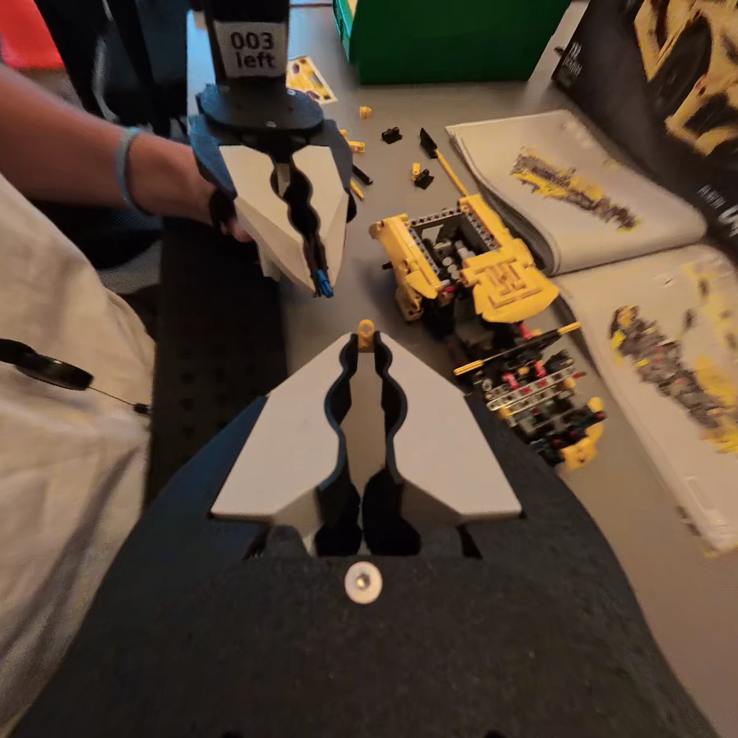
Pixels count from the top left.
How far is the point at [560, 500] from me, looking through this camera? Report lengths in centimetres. The depth is 6.6 cm.
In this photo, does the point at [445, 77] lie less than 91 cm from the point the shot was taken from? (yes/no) yes
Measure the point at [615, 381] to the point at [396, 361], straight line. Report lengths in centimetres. approx 27.5 cm
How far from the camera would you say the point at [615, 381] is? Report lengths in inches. 11.1 in or so.
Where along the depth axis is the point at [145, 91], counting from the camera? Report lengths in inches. About 29.5 in from the camera.
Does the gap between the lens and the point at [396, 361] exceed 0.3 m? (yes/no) no
